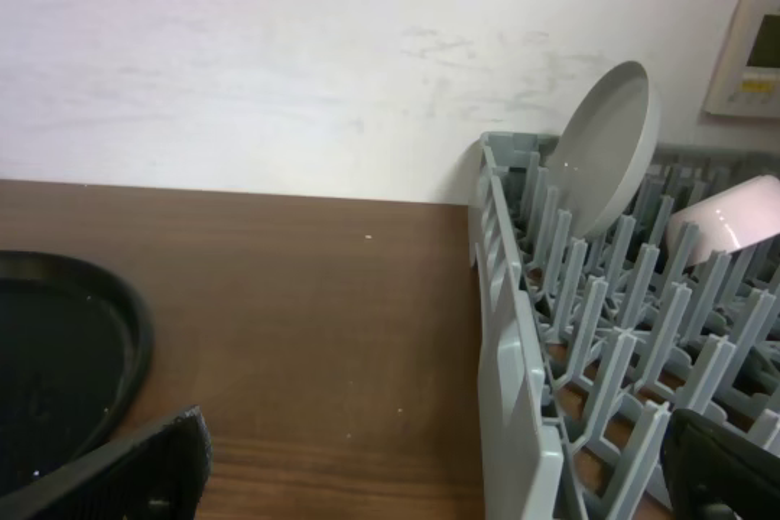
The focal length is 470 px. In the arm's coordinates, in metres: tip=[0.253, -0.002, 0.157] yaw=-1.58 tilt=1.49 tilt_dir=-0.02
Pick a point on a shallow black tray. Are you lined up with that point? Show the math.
Shallow black tray: at (62, 337)
Where the gripper would land if lowered vertically: below the picture
Offset right in the picture: about -0.271 m
Offset up in the picture: about 0.212 m
Picture right, in the arm's axes = (cos(yaw), sin(yaw)) = (cos(-1.58), sin(-1.58)) = (-0.009, -1.000)
Picture up, in the arm's axes = (-sin(yaw), cos(yaw)) = (1.000, -0.009)
Move = offset right * picture right + offset up * picture up = -0.271 * (-0.009, -1.000) + 0.212 * (1.000, -0.009) = (0.214, 0.269) m
Goal = tip + move = (0.253, -0.002) + (0.214, 0.269) = (0.467, 0.267) m
Length of the move = sqrt(0.214^2 + 0.269^2) = 0.344 m
Lined up (within 0.02 m)? 0.344 >= 0.02, so no
